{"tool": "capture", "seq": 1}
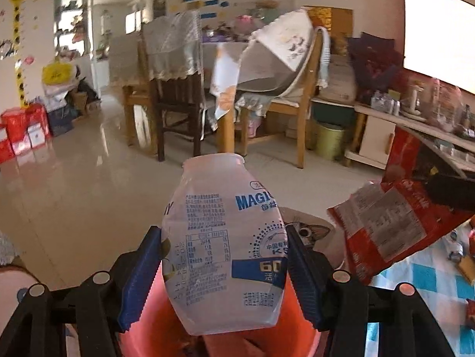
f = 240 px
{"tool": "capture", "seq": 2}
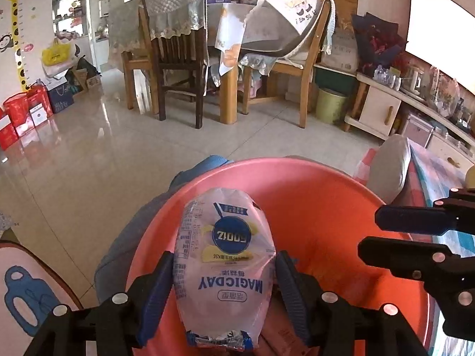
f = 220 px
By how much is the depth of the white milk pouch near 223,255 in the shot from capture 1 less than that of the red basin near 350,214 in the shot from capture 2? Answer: 0.087m
